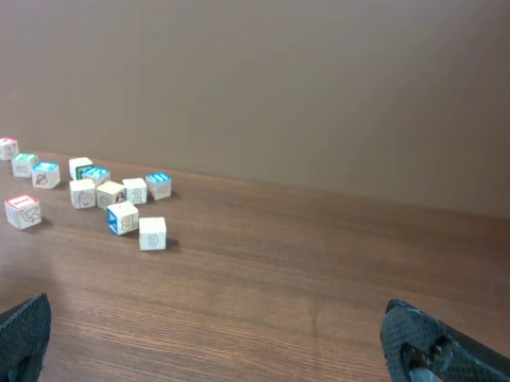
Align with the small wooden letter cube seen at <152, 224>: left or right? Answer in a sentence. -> In this image, the small wooden letter cube seen at <152, 224> sits on the gripper's left.
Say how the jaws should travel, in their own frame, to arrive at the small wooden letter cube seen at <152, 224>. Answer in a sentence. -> It's 7.9 centimeters to the left, 14.0 centimeters down and 29.0 centimeters forward.
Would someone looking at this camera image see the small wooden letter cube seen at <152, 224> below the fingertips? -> No.
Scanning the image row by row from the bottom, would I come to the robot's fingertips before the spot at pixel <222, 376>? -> No.
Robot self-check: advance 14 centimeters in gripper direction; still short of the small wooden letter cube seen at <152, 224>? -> yes
